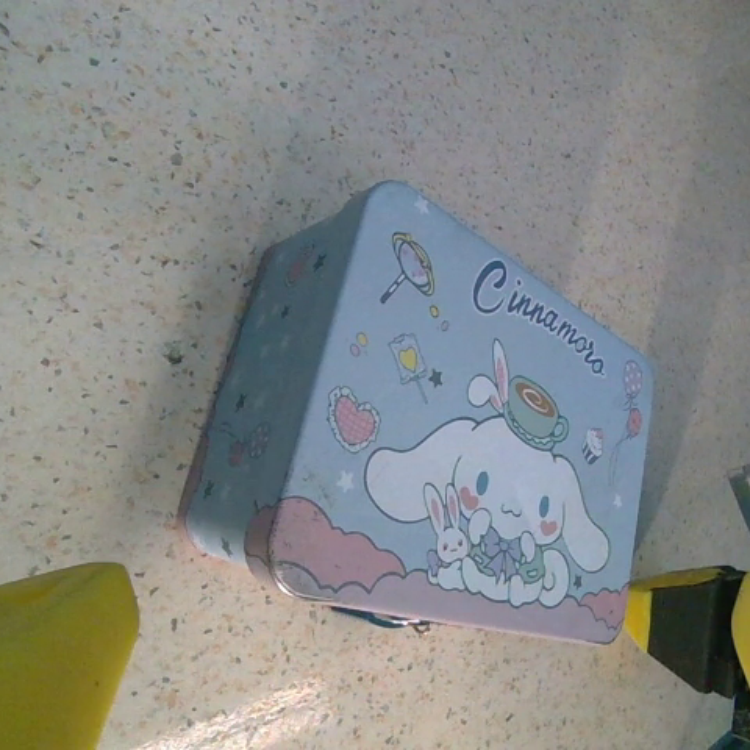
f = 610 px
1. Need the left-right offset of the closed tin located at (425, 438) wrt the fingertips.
left 0.3 cm
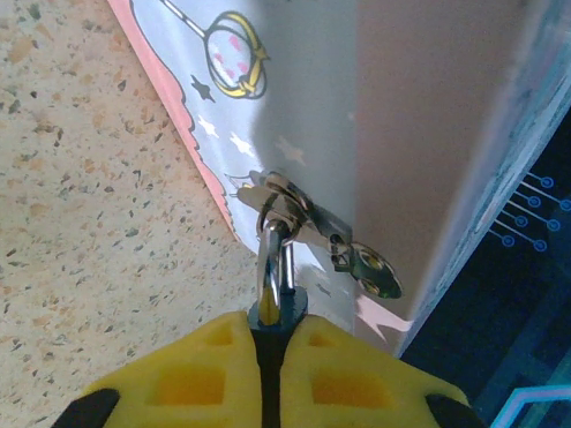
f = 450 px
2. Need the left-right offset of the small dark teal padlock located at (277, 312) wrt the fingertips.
right 0.1 cm
